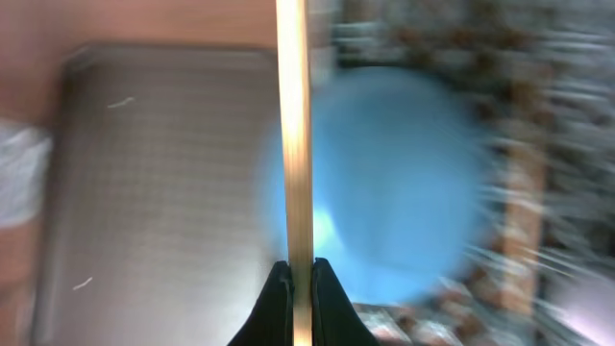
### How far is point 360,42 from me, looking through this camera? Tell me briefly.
The estimated depth of point 360,42 from the camera is 32.8 cm.

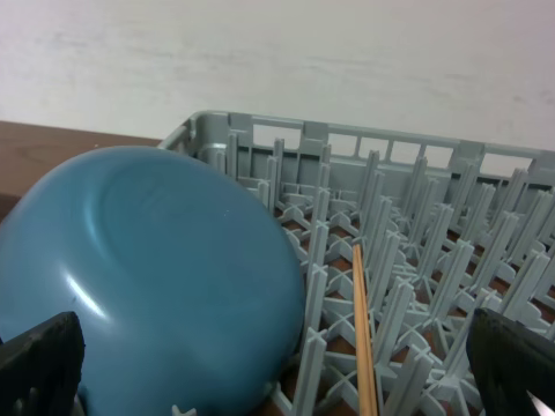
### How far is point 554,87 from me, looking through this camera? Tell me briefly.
The estimated depth of point 554,87 from the camera is 52.4 cm.

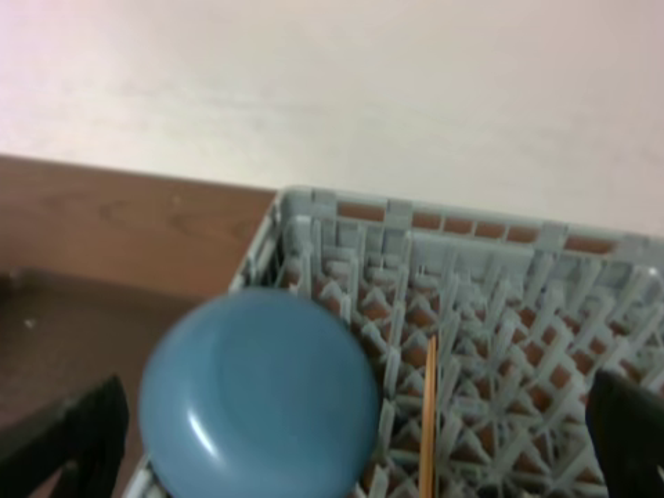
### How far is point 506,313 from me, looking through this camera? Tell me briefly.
The estimated depth of point 506,313 from the camera is 52.6 cm.

